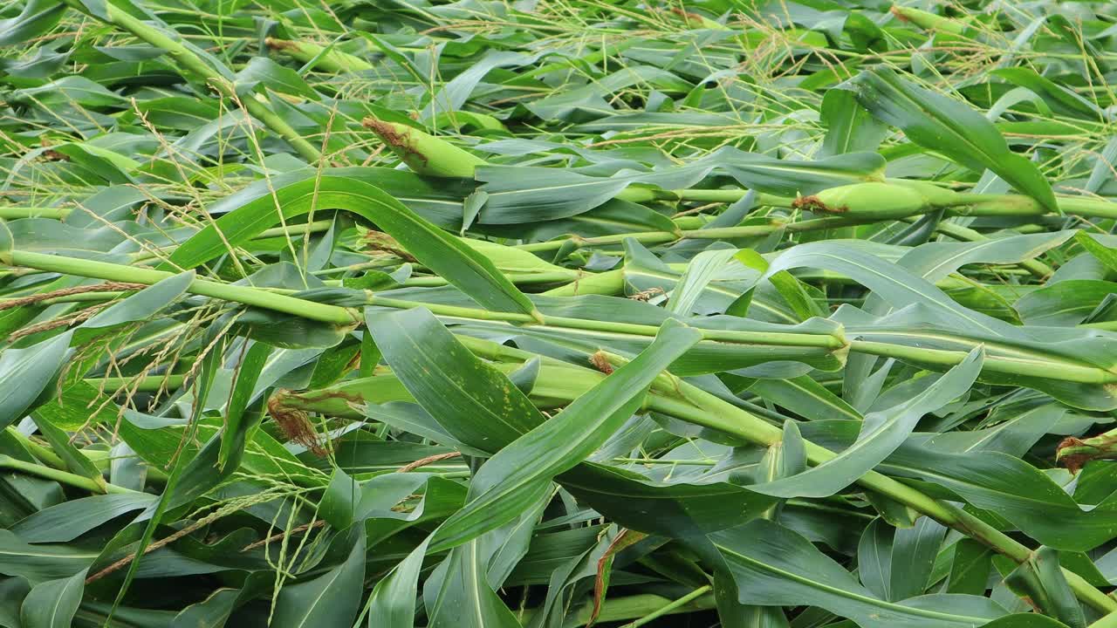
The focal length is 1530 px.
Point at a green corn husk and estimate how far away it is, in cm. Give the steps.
Pixel: (880, 199)
Edge pixels: (793, 203), (961, 197)
Apparent size = sqrt((961 - 793)^2 + (203 - 197)^2) = 168 px
Real size ≈ 23.8 cm
Distance from the camera = focal length * real size / apparent size = 1530 * 23.8 / 168 = 216.8 cm
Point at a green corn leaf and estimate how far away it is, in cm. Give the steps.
Pixel: (367, 209)
Edge pixels: (183, 242), (525, 296)
Apparent size = sqrt((525 - 183)^2 + (296 - 242)^2) = 346 px
Real size ≈ 39.3 cm
Distance from the camera = focal length * real size / apparent size = 1530 * 39.3 / 346 = 173.8 cm
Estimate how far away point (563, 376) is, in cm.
170.7
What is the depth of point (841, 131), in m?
2.322
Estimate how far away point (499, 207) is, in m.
2.181
